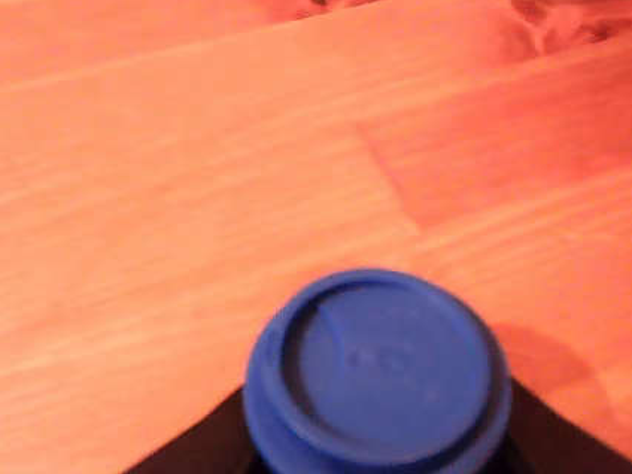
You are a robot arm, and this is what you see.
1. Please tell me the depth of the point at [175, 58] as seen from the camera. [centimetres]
20.2
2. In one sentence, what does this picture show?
A round blue plastic object is seen close up from above, between dark shapes at the bottom edge, over a wooden surface with a reddish-orange tint.
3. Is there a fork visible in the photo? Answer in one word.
No
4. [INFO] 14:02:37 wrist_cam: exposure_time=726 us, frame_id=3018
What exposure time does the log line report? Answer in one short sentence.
The exposure time is 726 us.
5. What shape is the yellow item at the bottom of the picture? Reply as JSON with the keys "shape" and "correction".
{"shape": "round", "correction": "The item is blue, not yellow."}
